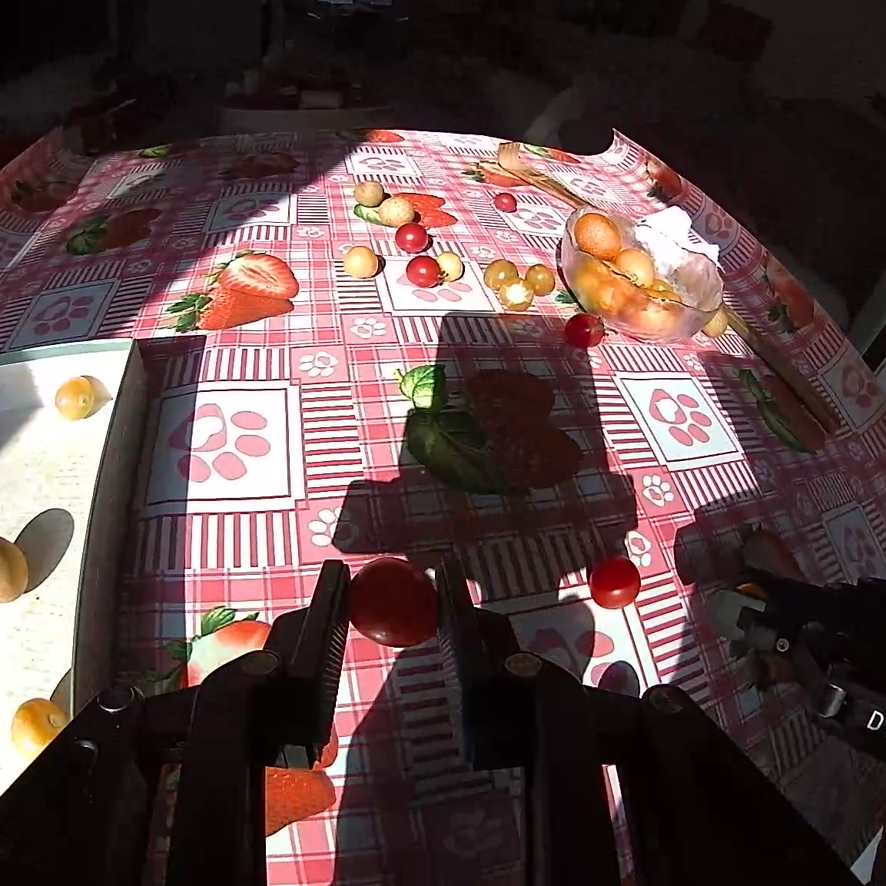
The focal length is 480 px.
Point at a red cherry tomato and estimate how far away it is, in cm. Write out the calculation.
Location: (393, 604)
Edges: (393, 556), (393, 647)
Size in pixels = 647 - 556 = 91 px
Physical size: about 2.4 cm
Distance from the camera = focal length * physical size / size in pixels = 480 * 2.4 / 91 = 12.7 cm
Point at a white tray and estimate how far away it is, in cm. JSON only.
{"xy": [112, 466], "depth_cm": 16.1}
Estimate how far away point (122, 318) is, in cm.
25.4
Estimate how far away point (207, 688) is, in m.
0.072
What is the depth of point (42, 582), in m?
0.149
